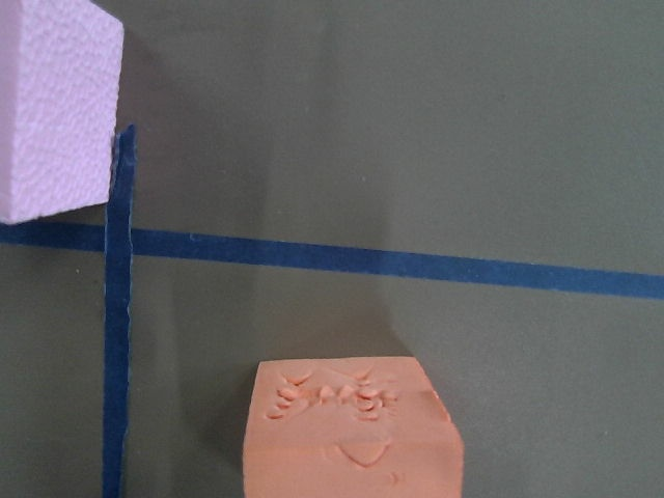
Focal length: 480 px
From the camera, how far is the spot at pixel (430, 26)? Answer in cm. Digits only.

16.8

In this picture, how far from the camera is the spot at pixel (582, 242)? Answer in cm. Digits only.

18.7

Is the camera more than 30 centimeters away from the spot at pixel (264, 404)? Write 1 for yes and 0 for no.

0

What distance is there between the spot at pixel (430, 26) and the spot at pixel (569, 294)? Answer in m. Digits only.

0.115

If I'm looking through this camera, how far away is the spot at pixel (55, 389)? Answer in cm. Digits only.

18.3

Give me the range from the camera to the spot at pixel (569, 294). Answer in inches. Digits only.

7.5

